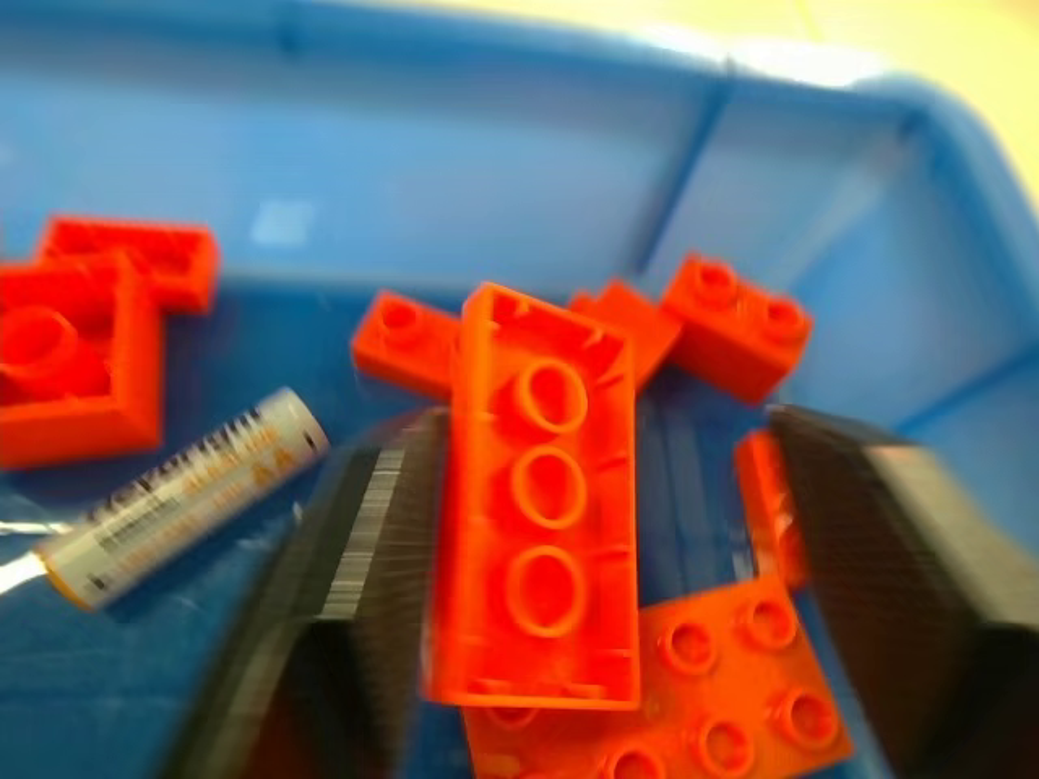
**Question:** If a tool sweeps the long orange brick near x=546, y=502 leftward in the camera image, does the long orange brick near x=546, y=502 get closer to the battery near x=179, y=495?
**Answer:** yes

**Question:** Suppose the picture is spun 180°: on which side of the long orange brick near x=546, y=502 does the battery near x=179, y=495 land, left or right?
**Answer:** right

